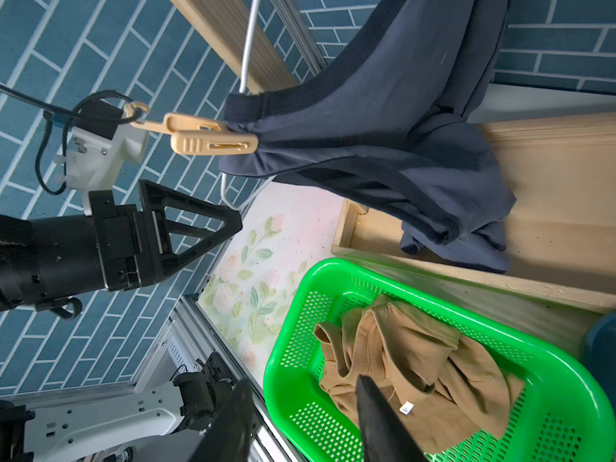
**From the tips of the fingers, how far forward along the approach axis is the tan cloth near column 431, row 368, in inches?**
6.7 in

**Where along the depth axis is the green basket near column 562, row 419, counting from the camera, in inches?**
11.5 in

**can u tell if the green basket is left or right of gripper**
right

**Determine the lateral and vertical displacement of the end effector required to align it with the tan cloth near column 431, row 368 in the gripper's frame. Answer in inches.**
right by 6.7 in / down by 7.8 in

